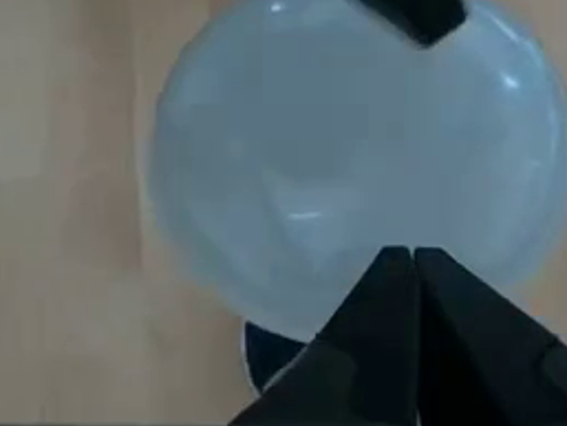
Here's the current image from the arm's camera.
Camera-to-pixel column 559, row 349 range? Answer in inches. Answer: 3 in.
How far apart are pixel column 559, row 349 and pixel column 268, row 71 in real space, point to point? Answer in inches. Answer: 3 in.
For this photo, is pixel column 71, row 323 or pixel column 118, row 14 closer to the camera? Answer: Pixel column 71, row 323.
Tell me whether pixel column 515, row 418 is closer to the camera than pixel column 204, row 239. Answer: Yes.
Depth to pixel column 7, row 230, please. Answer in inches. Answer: 13 in.
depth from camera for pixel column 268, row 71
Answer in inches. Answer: 5 in.
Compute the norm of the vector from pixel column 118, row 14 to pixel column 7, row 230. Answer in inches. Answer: 5 in.
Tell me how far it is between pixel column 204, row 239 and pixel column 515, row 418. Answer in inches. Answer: 3 in.
